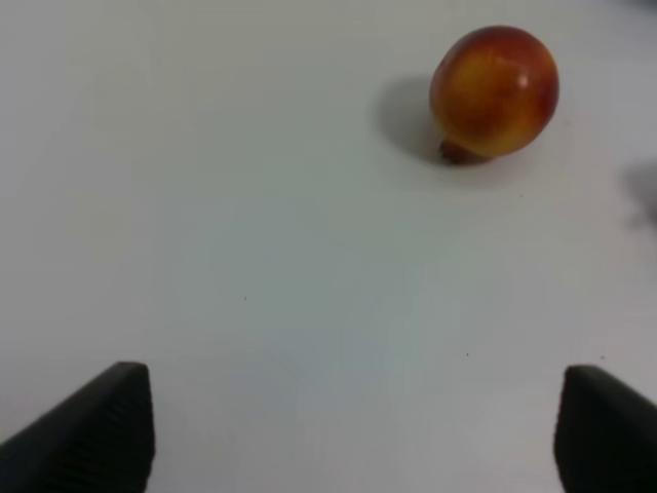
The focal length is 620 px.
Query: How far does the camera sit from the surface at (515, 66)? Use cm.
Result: 35.5 cm
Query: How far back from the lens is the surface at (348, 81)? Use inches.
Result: 17.8 in
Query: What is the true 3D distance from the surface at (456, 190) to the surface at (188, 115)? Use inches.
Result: 7.5 in
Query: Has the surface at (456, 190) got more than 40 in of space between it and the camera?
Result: no
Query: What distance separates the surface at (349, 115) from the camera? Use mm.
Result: 436 mm
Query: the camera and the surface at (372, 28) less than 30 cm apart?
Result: no
